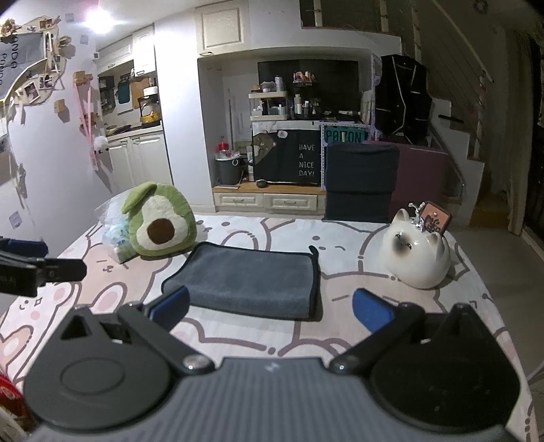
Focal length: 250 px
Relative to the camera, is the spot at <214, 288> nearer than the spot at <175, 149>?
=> yes
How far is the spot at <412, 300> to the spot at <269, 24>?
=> 2.04m
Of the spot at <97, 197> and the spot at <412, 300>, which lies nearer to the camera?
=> the spot at <412, 300>
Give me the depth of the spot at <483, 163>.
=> 1.65m
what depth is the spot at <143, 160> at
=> 2.34m
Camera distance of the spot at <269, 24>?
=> 1.47m
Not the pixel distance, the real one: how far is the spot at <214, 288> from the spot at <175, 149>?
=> 2.10m
